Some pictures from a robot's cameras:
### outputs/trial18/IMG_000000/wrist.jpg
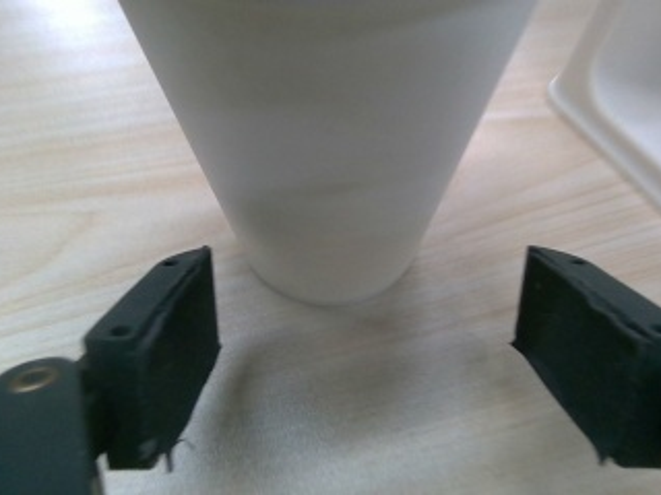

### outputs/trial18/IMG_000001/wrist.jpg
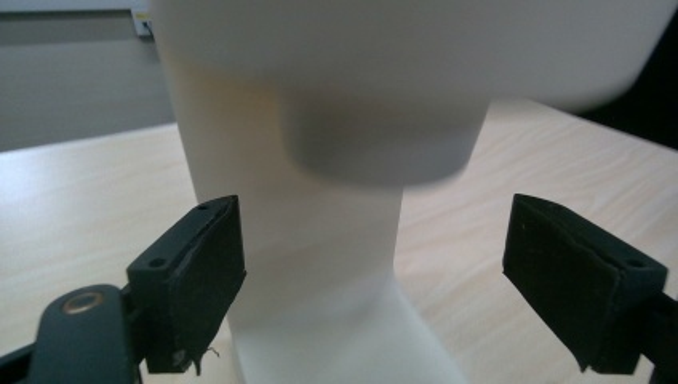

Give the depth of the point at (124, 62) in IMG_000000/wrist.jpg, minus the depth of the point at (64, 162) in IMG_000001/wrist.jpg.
-7.9 inches
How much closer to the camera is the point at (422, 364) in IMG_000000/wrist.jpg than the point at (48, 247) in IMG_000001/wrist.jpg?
6.1 inches
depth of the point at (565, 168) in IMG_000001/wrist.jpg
15.7 inches
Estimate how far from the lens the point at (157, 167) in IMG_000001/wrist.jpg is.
15.4 inches
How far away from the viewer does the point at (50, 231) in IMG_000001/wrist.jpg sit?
11.4 inches
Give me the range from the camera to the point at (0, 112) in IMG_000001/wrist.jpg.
47.9 inches
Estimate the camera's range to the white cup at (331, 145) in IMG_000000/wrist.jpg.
2.8 inches
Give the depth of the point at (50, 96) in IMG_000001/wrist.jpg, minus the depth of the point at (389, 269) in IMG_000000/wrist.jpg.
45.4 inches
